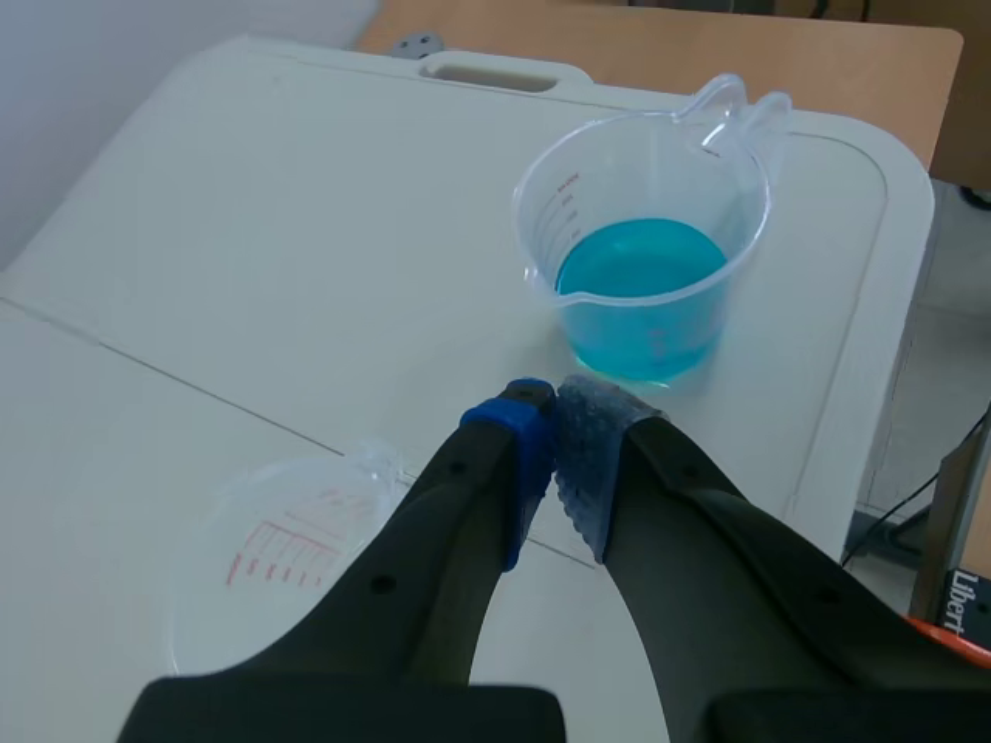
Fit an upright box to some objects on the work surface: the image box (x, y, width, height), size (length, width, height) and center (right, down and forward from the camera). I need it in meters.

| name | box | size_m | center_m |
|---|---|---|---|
| clear plastic measuring cup | [513, 74, 278, 307] | [0.113, 0.093, 0.080] | [0.066, -0.056, 0.270] |

